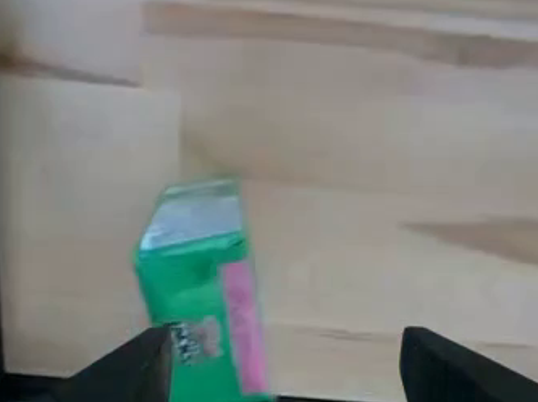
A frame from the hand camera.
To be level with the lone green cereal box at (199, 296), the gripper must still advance 0.08 meters.
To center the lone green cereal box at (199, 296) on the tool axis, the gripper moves 0.03 meters left and 0.02 meters down.
